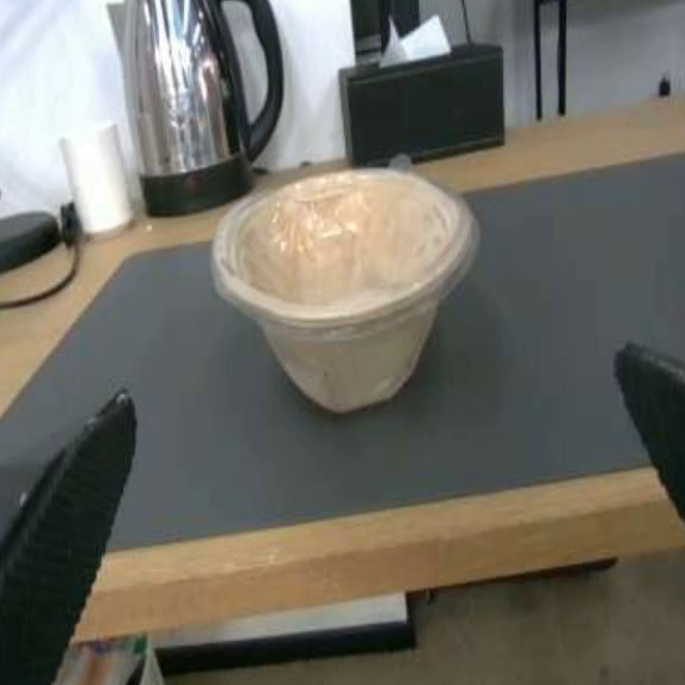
The straight-line distance between the bowl seen at (342, 263) and the black tissue box seen at (429, 108) is 0.387 m.
Measured along its longest side, the black tissue box is about 0.203 m.
Between the steel kettle and the bowl, the lens is nearest to the bowl.
